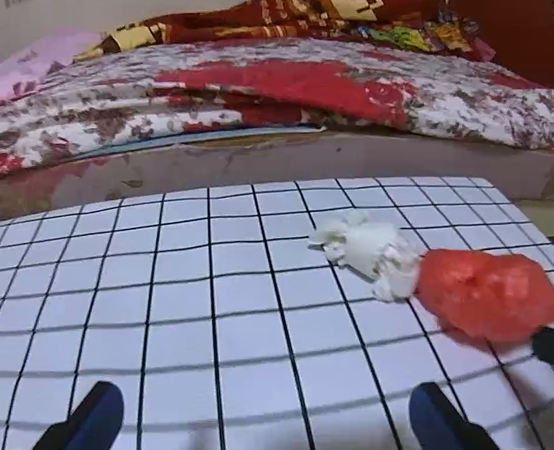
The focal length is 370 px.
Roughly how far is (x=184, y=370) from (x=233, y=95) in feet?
1.025

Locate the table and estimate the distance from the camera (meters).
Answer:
(155, 294), 0.247 meters

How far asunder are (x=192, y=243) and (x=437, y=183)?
0.285 metres

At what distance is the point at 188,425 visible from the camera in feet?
0.545

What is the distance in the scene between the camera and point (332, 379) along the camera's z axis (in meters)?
0.192

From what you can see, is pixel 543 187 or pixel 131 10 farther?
pixel 131 10

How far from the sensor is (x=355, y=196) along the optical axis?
1.190 feet

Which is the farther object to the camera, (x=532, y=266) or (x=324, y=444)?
(x=532, y=266)

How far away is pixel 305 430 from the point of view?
166 millimetres

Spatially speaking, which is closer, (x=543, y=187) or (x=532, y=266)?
(x=532, y=266)

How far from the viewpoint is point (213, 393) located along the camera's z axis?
184mm

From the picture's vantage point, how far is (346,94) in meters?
0.439

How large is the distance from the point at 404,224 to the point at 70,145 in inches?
14.68

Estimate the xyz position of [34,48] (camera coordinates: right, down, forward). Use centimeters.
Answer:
(-97.4, -78.4, 114.2)

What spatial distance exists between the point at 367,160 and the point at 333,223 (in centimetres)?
20.9

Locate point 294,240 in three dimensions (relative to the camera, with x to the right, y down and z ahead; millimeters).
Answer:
(14, 12, 302)

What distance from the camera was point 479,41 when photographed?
1109mm

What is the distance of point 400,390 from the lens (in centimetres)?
18.4
